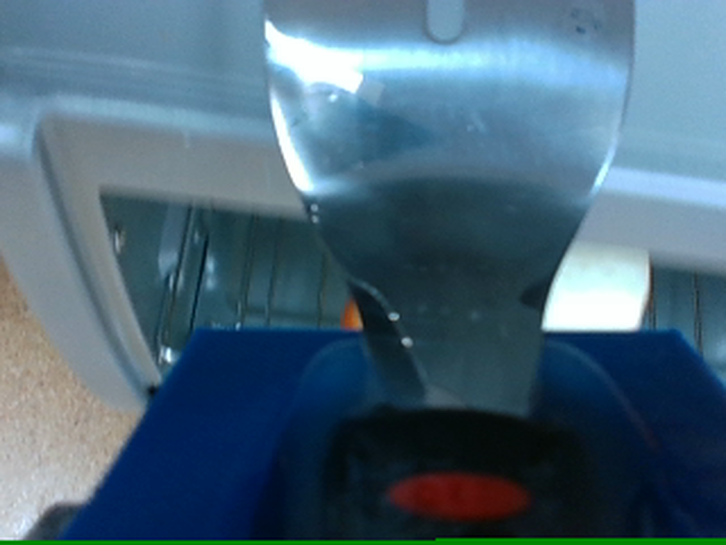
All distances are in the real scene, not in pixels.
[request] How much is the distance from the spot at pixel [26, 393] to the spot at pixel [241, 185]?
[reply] roughly 260 mm
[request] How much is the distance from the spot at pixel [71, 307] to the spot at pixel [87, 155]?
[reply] roughly 60 mm
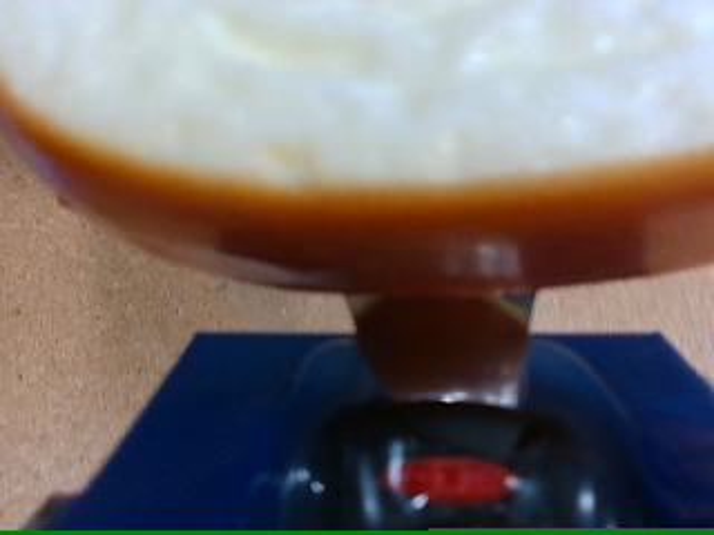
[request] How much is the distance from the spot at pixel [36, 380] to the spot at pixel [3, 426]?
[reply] roughly 30 mm
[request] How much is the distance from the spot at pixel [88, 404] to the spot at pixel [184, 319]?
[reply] roughly 69 mm
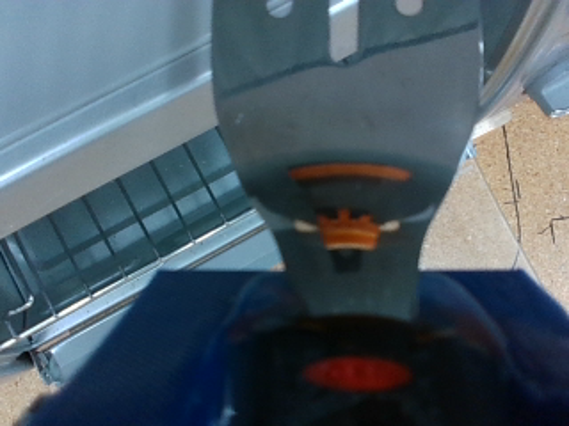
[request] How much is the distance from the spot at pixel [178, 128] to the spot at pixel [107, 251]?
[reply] roughly 117 mm
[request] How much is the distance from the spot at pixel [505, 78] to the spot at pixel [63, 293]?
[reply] roughly 239 mm
